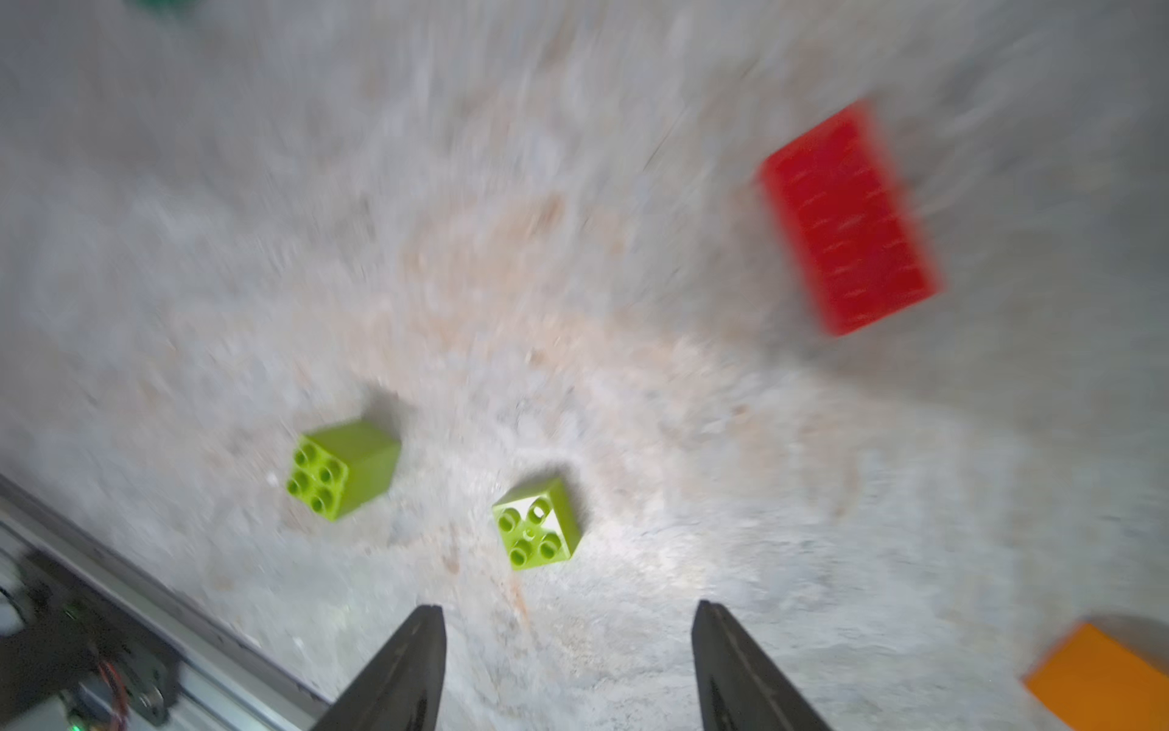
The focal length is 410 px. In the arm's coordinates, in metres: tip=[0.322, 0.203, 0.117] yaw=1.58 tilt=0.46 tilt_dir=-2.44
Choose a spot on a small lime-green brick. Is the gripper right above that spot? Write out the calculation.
Small lime-green brick: at (537, 524)
Going straight down, the gripper lands at: (636, 476)
Error right in the image: about -0.043 m
Error up in the image: about -0.020 m
Image right, in the arm's axes = (cos(yaw), sin(yaw)) = (cos(1.58), sin(1.58)) = (-0.009, 1.000)
Image up, in the arm's axes = (-sin(yaw), cos(yaw)) = (-1.000, -0.009)
Move = error right * image right + error up * image up = -0.043 * (-0.009, 1.000) + (-0.020) * (-1.000, -0.009) = (0.020, -0.043) m
Target = tip + move = (0.322, 0.203) + (0.020, -0.043) = (0.342, 0.160) m
Length of the move = sqrt(0.020^2 + (-0.043)^2) = 0.047 m
Lined up (within 0.02 m)? 0.047 >= 0.02, so no
